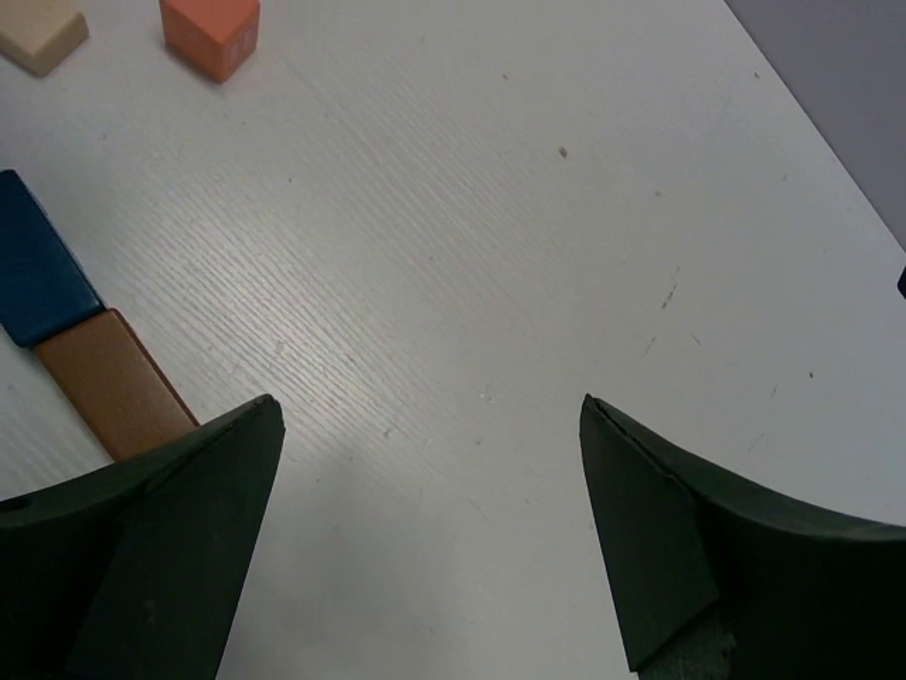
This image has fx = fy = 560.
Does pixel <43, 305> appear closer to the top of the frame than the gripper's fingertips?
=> yes
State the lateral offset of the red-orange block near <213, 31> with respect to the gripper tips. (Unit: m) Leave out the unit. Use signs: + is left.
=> +0.097
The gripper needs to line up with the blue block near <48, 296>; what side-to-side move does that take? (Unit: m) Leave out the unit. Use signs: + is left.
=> +0.139
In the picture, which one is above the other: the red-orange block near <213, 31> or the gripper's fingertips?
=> the red-orange block near <213, 31>
